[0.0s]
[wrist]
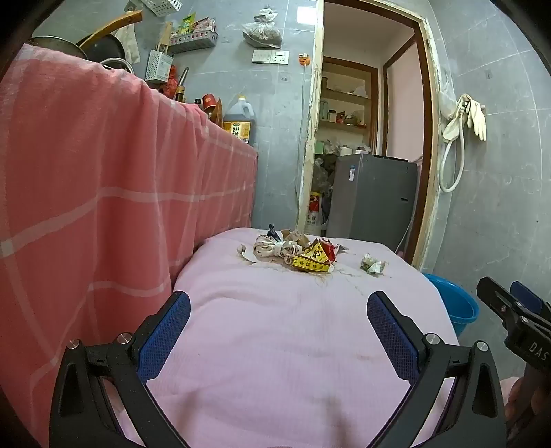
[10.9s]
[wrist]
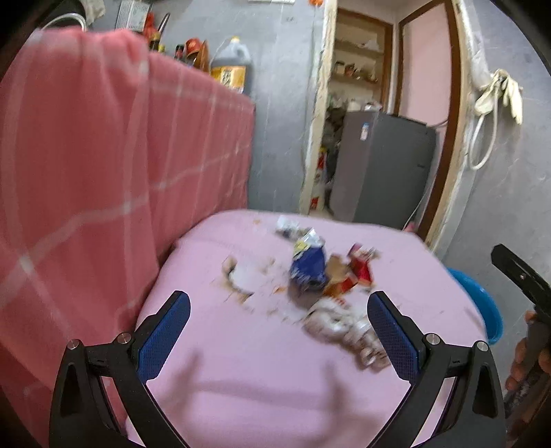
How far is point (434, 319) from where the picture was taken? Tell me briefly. 191 millimeters.
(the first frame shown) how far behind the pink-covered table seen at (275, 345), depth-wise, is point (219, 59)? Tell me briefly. Roughly 564 millimeters.
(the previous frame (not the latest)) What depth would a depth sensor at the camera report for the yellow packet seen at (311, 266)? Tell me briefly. 337 millimeters.
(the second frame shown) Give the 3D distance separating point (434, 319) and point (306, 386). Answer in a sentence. The distance is about 180 millimeters.
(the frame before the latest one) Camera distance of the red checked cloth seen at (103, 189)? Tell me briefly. 141 millimeters from the camera.
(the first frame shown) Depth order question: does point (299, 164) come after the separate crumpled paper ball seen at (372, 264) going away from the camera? Yes
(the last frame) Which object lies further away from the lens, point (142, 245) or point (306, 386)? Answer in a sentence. That's point (142, 245).
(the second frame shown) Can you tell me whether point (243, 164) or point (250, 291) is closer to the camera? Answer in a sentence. Point (250, 291) is closest.
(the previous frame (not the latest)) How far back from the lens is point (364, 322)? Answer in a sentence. The camera is 222 millimeters from point (364, 322).
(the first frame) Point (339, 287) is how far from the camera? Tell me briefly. Roughly 295 millimeters.
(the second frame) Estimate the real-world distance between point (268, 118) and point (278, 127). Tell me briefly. Somewhere around 48 millimeters.
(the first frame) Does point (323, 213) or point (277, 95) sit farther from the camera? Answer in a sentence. I'd go with point (323, 213).
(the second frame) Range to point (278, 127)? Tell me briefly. Roughly 681 millimeters.
